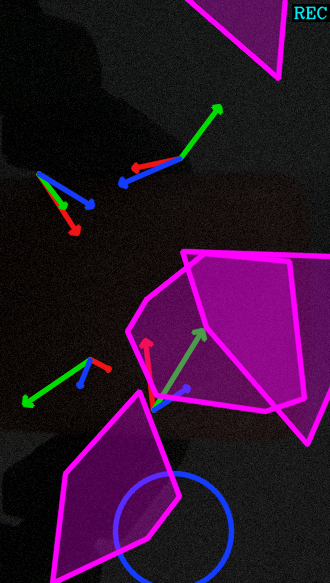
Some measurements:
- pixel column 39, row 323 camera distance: 3.2in
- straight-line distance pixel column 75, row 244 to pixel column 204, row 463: 4.9in
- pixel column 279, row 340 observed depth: 3.0in
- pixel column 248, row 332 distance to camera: 3.0in
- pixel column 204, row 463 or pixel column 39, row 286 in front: pixel column 39, row 286
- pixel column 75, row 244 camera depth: 3.1in
